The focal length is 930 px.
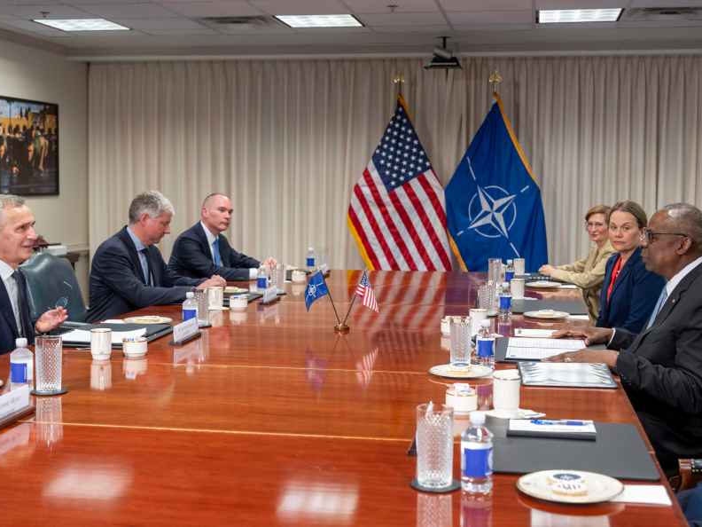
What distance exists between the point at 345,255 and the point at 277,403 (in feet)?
21.5

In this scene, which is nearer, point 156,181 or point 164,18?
point 164,18

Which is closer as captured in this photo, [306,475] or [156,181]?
[306,475]

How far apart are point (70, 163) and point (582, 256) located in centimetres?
513

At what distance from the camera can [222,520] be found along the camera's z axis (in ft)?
5.79

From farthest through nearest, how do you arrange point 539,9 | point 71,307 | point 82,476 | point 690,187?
point 690,187 > point 539,9 > point 71,307 > point 82,476

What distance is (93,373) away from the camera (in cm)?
310

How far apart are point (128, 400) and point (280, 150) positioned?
6772 mm

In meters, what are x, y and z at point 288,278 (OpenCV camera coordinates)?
(-0.45, 0.10, 6.67)

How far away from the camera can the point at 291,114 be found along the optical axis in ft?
30.3

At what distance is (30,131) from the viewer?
8507 mm

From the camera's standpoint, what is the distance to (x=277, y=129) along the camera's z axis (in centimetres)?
929

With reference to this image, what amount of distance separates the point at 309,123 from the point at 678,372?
21.7 feet

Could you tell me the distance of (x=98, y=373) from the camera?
10.2 ft

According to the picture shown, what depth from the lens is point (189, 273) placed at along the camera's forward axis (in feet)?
21.4

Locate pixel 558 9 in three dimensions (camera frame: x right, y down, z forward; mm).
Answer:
(1591, -1944, 7119)

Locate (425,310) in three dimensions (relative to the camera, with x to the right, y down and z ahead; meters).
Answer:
(0.39, 0.25, 4.89)

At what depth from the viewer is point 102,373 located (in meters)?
3.10

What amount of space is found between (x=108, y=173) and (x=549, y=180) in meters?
4.46

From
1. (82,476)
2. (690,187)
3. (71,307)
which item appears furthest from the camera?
(690,187)

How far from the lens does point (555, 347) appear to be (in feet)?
11.9

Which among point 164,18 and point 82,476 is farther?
point 164,18

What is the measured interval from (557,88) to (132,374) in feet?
21.6
